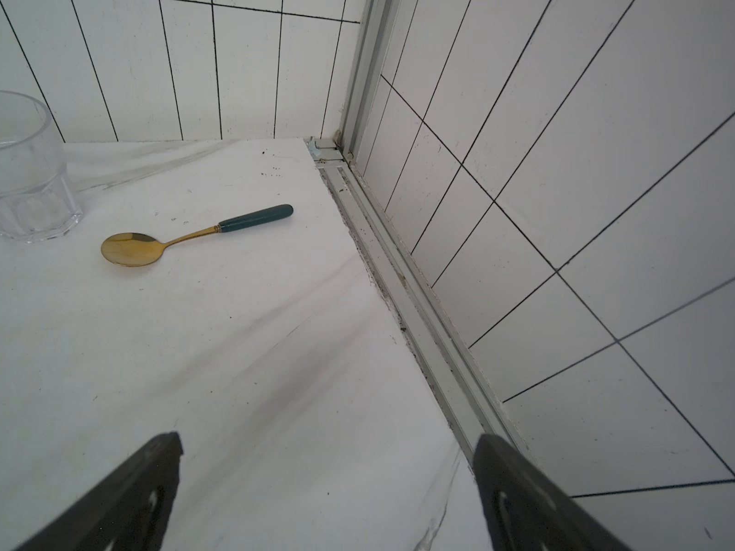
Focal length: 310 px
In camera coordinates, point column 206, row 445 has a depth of 20.0 cm.
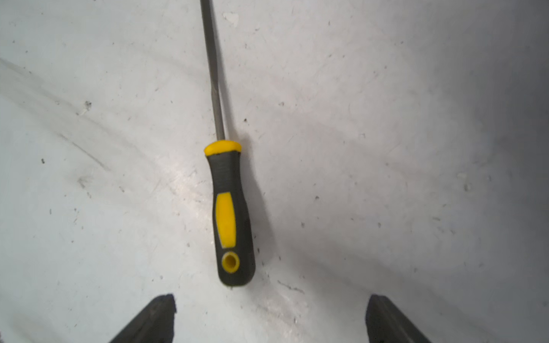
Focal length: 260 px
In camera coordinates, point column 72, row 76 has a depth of 14.3 cm.
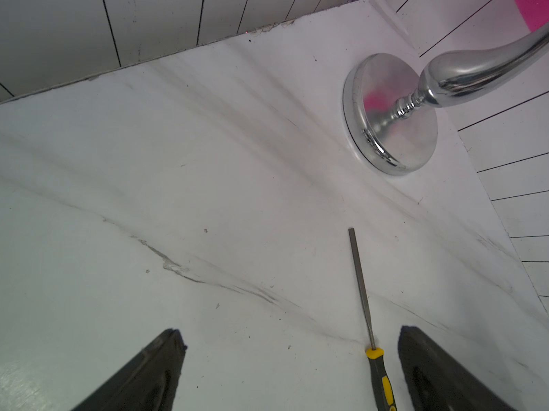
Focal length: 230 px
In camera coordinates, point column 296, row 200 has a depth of 23.0 cm.
